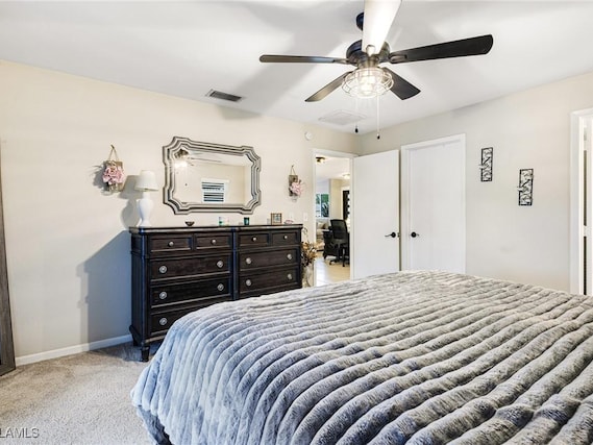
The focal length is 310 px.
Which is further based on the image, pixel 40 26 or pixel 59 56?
pixel 59 56

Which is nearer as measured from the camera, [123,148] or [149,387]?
[149,387]

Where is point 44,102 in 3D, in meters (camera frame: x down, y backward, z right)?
(-1.00, -2.65, -2.11)

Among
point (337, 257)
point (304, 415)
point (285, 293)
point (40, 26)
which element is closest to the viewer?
point (304, 415)

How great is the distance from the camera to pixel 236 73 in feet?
8.95

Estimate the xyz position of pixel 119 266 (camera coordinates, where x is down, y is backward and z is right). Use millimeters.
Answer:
(415, -2986, -1678)

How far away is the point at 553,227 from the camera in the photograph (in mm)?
2906

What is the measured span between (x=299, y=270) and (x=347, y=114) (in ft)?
6.50

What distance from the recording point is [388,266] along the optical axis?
13.8 feet

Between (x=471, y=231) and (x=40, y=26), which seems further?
(x=471, y=231)

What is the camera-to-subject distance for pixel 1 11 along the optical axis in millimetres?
1929

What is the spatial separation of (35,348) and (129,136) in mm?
1996

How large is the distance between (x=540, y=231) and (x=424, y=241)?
1.23 meters

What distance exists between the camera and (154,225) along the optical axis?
10.4ft

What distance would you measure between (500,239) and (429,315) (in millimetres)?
2552

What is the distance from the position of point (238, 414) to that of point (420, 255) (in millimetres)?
3611

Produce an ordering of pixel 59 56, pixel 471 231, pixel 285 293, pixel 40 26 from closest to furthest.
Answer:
pixel 285 293 < pixel 40 26 < pixel 59 56 < pixel 471 231

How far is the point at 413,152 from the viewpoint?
4.13 metres

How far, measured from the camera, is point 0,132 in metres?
2.48

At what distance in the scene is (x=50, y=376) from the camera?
2333 millimetres

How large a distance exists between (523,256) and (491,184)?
2.63ft

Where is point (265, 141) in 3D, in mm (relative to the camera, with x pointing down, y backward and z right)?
(-1005, -3872, -384)

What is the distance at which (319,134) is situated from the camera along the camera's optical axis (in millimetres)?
4356
